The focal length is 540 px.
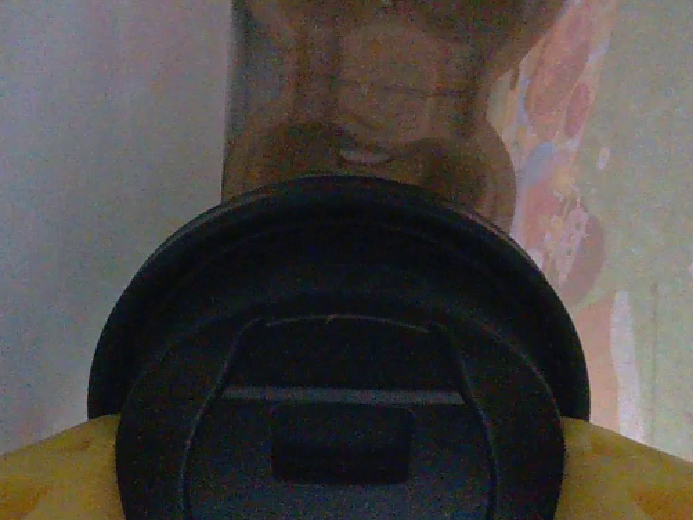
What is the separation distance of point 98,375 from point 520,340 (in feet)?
0.223

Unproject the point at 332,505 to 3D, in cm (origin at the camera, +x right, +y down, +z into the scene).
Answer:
(-0.2, 3.6, 7.8)

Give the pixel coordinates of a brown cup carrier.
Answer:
[367,78]

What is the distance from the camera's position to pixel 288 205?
8.2cm

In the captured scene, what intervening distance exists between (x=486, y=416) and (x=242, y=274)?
0.040 metres

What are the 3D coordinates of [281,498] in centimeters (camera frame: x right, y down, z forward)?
(-0.9, 3.5, 7.8)

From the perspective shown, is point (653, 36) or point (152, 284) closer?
point (152, 284)

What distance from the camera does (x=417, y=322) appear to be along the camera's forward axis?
71mm

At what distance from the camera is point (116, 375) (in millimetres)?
89

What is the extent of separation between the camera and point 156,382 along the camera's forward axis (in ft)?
0.239

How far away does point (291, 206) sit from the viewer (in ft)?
0.270

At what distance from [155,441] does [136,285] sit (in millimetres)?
25

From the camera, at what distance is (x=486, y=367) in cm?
7.3

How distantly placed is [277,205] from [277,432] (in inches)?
1.31

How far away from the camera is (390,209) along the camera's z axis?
83mm

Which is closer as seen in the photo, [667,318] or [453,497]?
[453,497]

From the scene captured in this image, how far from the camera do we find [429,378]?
73 millimetres
